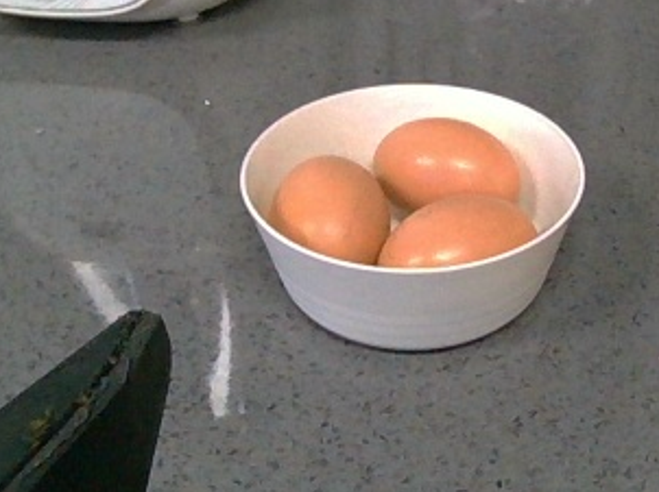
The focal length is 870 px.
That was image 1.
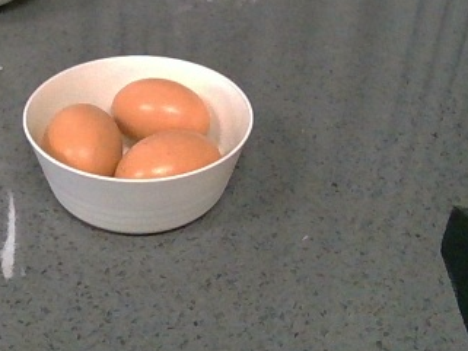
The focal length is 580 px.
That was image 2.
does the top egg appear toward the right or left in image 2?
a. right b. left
b
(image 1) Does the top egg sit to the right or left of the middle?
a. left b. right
b
